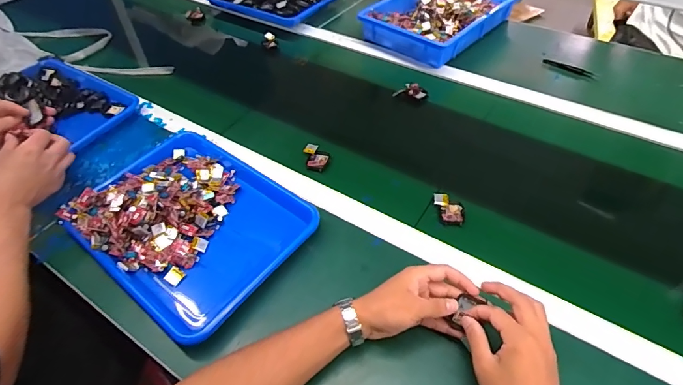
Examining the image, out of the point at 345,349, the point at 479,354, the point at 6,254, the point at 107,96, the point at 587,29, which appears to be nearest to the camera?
the point at 479,354

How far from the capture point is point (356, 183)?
64.9 centimetres

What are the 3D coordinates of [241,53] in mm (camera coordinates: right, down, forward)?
(-374, -517, 1477)

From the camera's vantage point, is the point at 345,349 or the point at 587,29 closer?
the point at 345,349

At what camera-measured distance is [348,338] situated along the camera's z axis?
445 millimetres

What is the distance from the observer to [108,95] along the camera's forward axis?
2.625ft

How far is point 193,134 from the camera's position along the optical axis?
0.702 m

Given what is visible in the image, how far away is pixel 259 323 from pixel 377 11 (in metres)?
0.736

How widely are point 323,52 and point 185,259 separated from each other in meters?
0.623

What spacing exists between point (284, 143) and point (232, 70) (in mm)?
909

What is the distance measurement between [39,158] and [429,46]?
71.8 centimetres

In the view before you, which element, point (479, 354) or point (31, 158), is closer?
point (479, 354)

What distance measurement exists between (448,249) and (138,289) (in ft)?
1.878

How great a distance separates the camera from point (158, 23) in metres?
1.297

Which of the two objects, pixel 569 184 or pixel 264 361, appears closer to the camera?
pixel 264 361

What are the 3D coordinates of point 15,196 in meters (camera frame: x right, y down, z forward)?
(-0.434, 0.005, 0.529)

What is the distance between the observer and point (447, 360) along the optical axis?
46.1 cm

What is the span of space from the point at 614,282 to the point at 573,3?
2.177 metres

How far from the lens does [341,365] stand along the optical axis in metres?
0.464

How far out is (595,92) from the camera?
109.4 centimetres

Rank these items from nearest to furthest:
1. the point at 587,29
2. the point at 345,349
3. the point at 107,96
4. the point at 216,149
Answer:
the point at 345,349 < the point at 216,149 < the point at 107,96 < the point at 587,29

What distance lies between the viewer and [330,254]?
55.8cm

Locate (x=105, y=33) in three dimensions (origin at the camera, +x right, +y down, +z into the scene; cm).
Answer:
(-59.8, -40.2, 100.3)
